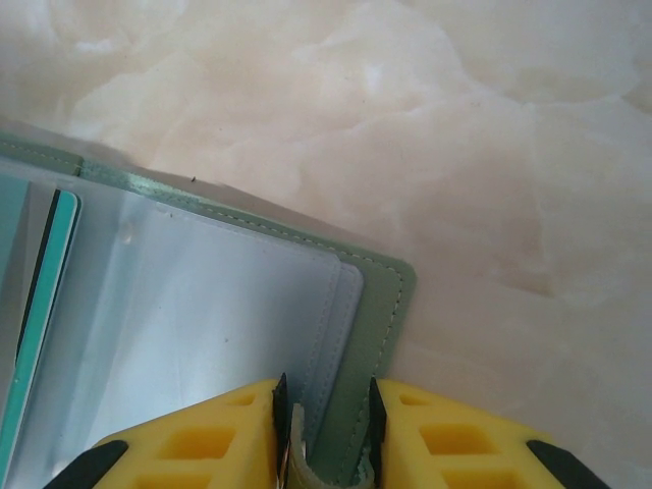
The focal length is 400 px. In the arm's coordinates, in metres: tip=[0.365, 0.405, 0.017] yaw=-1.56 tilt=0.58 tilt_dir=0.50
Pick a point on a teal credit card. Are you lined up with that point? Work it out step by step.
Teal credit card: pixel (37, 214)
Where the gripper would land: (331, 397)
Error right in the picture ≈ -0.086 m
Error up in the picture ≈ 0.046 m
Picture right, in the arm's axes = (cos(yaw), sin(yaw)) = (cos(-1.56), sin(-1.56)) = (0.011, -1.000)
Picture up, in the arm's axes = (-sin(yaw), cos(yaw)) = (1.000, 0.011)
Move = error right × picture right + error up × picture up = -0.086 × (0.011, -1.000) + 0.046 × (1.000, 0.011) = (0.045, 0.087) m
Target = tip + move = (0.365, 0.405) + (0.045, 0.087) = (0.410, 0.492) m
Length of the move = √(0.045² + 0.087²) = 0.098 m
Lined up (within 0.02 m)? 0.098 ≥ 0.02, so no
